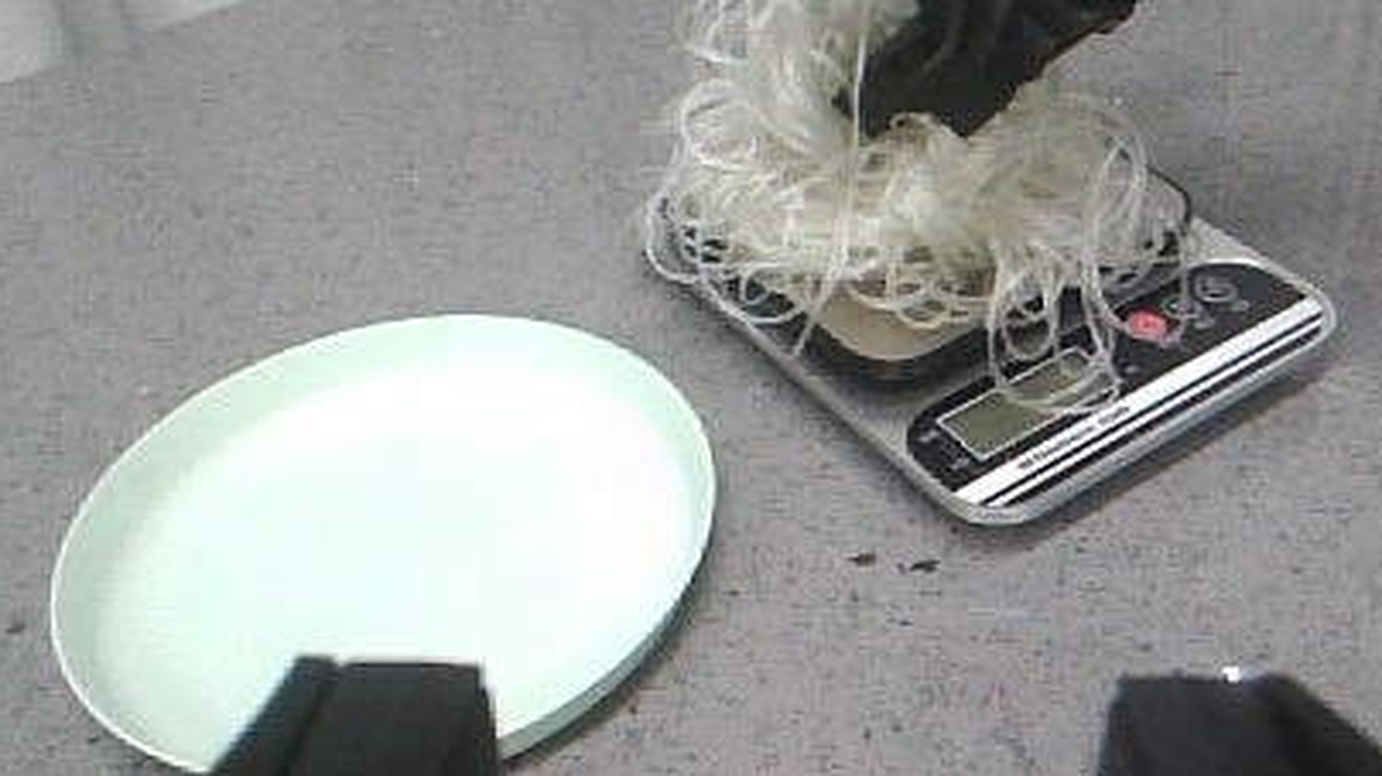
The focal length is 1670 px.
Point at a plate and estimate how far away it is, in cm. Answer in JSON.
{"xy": [377, 534], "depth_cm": 48.8}
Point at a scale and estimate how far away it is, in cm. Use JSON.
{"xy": [1113, 377], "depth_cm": 49.3}
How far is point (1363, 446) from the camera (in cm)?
49.6
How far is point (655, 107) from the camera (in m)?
0.681
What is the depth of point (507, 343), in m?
0.535
